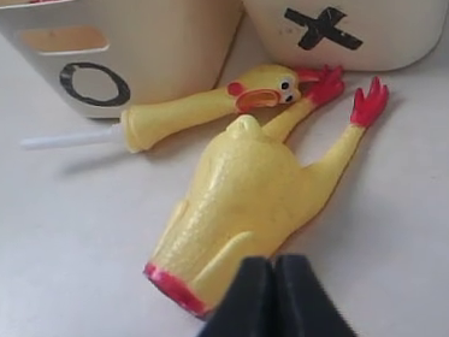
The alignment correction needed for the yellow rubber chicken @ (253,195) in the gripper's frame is 1.0 cm to the left and 8.8 cm down.
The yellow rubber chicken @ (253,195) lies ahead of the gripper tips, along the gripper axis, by 23.0 cm.
